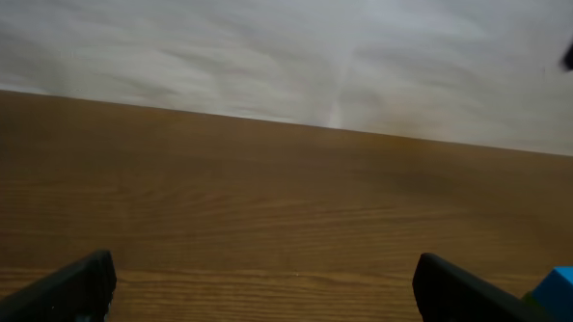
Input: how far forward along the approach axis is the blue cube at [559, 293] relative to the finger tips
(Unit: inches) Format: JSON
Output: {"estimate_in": 3.7}
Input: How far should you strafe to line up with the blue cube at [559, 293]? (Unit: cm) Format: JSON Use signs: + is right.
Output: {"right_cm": 20.4}
